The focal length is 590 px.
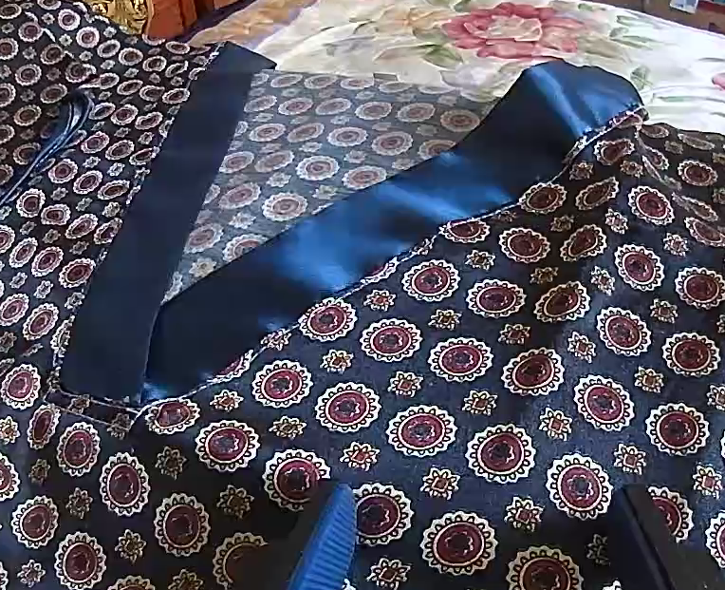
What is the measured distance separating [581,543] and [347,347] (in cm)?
9.0

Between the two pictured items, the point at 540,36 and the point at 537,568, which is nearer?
the point at 537,568

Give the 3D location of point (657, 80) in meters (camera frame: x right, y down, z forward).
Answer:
(0.491, -0.388, 0.885)

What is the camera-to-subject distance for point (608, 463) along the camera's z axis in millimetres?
137

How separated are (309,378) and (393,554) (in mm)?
61

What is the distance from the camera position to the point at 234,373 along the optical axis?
0.178 m

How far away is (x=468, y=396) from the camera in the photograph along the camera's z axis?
0.159m

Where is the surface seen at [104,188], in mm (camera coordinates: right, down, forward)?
(-127, -52, 264)

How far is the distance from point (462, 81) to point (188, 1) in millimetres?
726

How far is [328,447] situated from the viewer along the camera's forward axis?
6.06 inches

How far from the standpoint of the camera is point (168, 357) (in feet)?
0.615

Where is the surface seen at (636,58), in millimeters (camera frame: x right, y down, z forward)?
(483, -454, 946)

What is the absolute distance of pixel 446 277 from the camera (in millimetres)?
195

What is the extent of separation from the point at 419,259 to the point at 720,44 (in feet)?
3.975

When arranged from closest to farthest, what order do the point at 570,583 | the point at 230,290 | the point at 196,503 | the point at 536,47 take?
the point at 570,583 < the point at 196,503 < the point at 230,290 < the point at 536,47

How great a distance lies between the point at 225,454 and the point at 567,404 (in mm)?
95

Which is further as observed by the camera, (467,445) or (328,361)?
(328,361)

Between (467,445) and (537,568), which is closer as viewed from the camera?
(537,568)

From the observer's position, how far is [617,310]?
170 mm

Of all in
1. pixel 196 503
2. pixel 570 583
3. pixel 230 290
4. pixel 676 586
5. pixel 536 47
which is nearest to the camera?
pixel 676 586

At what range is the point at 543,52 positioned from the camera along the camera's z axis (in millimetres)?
972

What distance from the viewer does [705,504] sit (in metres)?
0.124

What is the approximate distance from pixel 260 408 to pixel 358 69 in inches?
35.77
